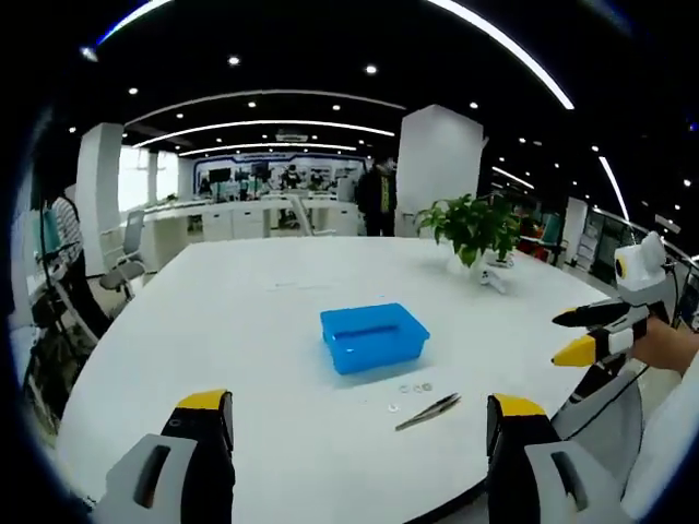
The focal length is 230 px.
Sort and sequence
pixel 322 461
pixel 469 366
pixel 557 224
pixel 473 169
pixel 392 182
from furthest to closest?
1. pixel 473 169
2. pixel 392 182
3. pixel 557 224
4. pixel 469 366
5. pixel 322 461

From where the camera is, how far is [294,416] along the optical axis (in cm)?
26.4

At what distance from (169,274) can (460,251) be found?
1026 millimetres

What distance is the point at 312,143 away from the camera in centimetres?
459.9

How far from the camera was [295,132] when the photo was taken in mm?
4330

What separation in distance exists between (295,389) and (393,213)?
260.2 centimetres

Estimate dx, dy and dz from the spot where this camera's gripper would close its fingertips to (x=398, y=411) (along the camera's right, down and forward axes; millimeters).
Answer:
(46, 122, 175)

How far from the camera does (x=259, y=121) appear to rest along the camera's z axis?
338.8 centimetres

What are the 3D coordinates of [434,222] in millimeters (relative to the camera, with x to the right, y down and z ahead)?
(255, -224, 782)

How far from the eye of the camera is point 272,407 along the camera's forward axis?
270 mm

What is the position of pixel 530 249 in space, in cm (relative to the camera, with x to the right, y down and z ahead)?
(148.1, -31.0, 163.9)

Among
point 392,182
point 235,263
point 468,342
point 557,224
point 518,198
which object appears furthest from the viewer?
point 518,198

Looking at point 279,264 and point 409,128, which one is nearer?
point 279,264

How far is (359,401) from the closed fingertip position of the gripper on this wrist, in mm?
218

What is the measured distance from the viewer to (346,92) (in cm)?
264.4

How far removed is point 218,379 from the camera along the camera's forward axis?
0.957 ft

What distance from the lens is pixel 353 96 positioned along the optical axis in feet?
8.94

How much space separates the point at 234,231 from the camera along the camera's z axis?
2.34 meters

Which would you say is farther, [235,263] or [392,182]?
[392,182]

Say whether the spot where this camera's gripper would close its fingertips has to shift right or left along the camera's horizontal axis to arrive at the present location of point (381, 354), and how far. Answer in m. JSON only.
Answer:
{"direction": "right", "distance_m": 0.026}

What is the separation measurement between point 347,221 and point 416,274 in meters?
2.12

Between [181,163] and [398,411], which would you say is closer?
[398,411]

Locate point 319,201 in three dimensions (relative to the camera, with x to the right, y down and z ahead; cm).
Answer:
(-57.8, -109.6, 286.9)

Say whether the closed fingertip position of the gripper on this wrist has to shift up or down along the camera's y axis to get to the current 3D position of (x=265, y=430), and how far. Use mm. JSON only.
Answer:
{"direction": "down", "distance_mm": 129}

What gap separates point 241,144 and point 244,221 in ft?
12.31

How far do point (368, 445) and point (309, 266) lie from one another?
0.62 m

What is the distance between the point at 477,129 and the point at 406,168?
1440mm
